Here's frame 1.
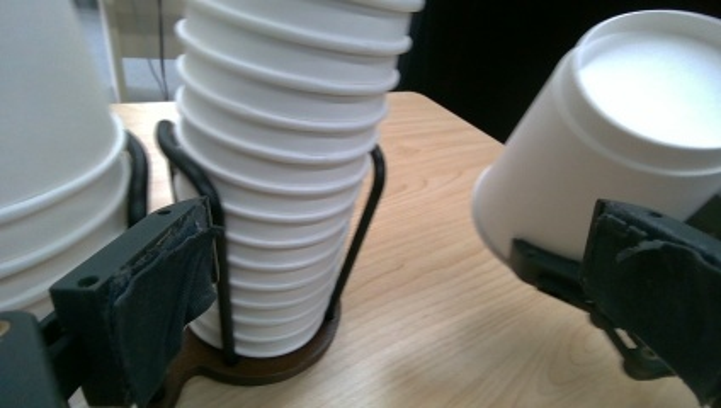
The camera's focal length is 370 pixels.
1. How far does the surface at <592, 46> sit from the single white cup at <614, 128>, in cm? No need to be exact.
4 cm
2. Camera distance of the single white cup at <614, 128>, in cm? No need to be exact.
14 cm
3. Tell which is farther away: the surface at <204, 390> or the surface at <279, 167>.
the surface at <204, 390>
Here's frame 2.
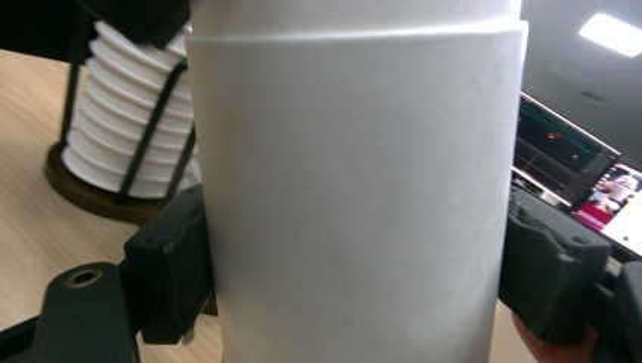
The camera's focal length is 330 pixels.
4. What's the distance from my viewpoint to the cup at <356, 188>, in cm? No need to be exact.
5 cm
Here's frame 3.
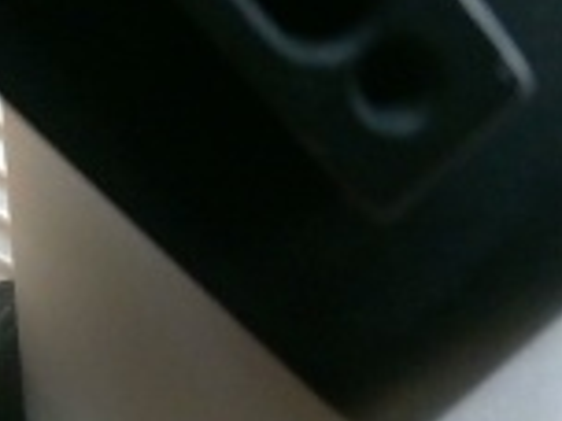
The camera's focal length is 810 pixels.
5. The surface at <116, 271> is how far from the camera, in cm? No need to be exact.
6 cm
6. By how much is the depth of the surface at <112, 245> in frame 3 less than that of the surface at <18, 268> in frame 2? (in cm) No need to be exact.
11 cm
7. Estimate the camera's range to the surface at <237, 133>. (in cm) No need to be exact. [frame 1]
13 cm
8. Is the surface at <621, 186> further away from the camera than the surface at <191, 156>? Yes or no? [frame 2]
yes
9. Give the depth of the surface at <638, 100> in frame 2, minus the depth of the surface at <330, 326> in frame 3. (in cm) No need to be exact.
315 cm
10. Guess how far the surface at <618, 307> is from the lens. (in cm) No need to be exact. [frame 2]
6 cm
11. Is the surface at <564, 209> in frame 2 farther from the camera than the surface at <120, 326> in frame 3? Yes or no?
yes
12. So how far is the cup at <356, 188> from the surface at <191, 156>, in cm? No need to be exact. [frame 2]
18 cm
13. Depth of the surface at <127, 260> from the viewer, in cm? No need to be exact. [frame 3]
6 cm
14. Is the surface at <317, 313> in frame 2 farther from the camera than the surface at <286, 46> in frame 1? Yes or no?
no
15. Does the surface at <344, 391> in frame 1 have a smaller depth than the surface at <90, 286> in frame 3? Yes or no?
no
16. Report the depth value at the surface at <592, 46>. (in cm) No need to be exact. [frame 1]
16 cm
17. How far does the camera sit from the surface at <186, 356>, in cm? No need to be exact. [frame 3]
6 cm
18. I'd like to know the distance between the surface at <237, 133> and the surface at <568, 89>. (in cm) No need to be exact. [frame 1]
13 cm
